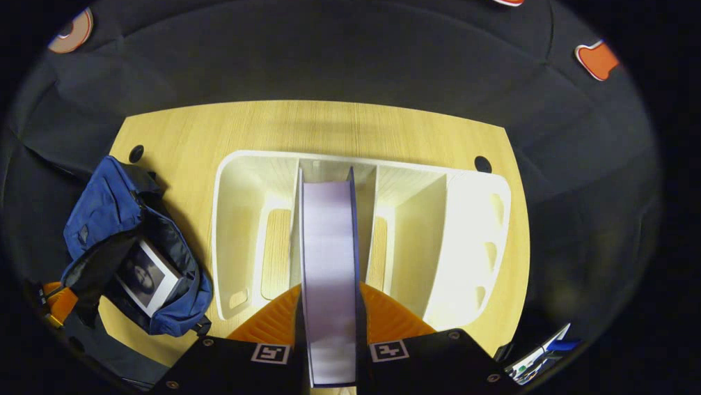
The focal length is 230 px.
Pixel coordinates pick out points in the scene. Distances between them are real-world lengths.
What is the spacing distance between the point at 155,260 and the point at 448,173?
496 mm

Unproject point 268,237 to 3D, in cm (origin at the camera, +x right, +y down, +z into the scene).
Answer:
(-14.1, 8.0, 36.8)

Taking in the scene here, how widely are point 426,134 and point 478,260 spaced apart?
0.341 m

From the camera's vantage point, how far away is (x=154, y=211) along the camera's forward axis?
0.285m

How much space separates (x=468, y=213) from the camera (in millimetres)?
247

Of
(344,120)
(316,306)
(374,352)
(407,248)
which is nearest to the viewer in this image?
(374,352)

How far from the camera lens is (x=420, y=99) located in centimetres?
42.1

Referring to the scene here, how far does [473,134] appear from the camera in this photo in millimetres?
496

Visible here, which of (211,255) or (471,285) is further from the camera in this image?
(211,255)

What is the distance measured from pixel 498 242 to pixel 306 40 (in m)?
0.403

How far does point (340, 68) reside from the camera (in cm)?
31.8

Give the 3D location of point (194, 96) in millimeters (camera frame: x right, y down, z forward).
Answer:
(-344, -259, 368)

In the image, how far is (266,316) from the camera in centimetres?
9.7

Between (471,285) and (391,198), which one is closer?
(471,285)

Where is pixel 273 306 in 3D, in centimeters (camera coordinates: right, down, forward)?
(-4.2, 7.2, 11.0)

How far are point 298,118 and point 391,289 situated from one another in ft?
1.392

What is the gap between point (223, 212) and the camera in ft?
0.731

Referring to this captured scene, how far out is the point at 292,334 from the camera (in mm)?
83

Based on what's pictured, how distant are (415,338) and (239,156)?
23.0cm

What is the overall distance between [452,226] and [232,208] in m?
0.266

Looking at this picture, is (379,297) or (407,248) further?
(407,248)

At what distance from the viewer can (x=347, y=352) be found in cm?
10.6

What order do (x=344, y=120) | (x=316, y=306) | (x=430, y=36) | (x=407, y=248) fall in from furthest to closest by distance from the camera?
(x=344, y=120)
(x=407, y=248)
(x=430, y=36)
(x=316, y=306)
